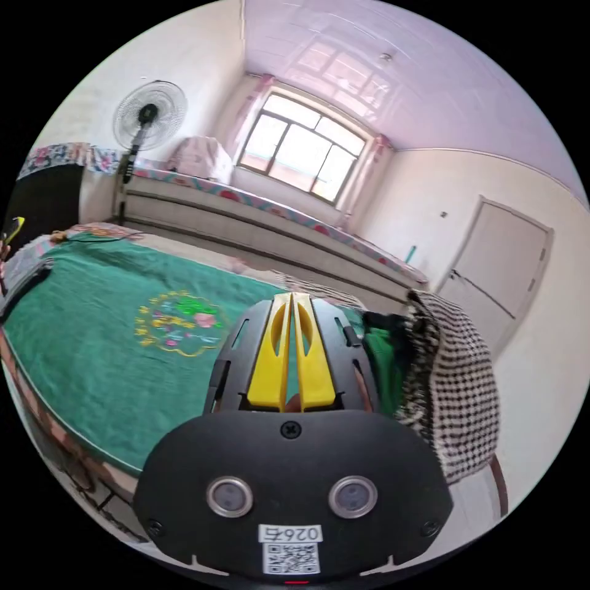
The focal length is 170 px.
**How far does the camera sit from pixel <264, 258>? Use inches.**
57.4 inches

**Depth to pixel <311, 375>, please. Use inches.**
2.7 inches

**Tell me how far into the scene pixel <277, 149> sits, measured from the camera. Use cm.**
254.0 centimetres

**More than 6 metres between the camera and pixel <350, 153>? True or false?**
false

